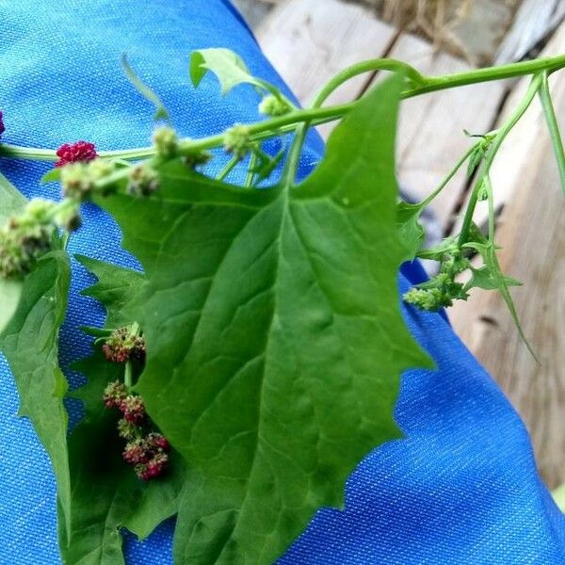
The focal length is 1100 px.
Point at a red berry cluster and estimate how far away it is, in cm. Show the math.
Pixel: (136, 434)
Opposite edges: (113, 382), (157, 476)
Size in the image = √((157 − 113)² + (476 − 382)²) = 104 px
Real size ≈ 2.3 cm
Depth = focal length × real size ÷ size in the image = 1100 × 2.3 ÷ 104 = 24.3 cm
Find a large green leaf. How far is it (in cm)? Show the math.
Pixel: (102, 451)
Opposite edges: (107, 265), (110, 564)
Size in the image = √((110 − 107)² + (564 − 265)²) = 299 px
Real size ≈ 6.9 cm
Depth = focal length × real size ÷ size in the image = 1100 × 6.9 ÷ 299 = 25.4 cm
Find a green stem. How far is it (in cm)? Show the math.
Pixel: (493, 153)
Opposite edges: (458, 246), (537, 74)
Size in the image = √((537 − 458)² + (246 − 74)²) = 189 px
Real size ≈ 4.2 cm
Depth = focal length × real size ÷ size in the image = 1100 × 4.2 ÷ 189 = 24.4 cm
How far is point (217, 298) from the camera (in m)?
0.202
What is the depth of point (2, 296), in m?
0.193
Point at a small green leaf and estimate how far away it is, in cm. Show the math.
Pixel: (498, 282)
Opposite edges: (476, 242), (538, 362)
Size in the image = √((538 − 476)² + (362 − 242)²) = 135 px
Real size ≈ 3.1 cm
Depth = focal length × real size ÷ size in the image = 1100 × 3.1 ÷ 135 = 25.3 cm
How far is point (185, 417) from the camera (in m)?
0.208
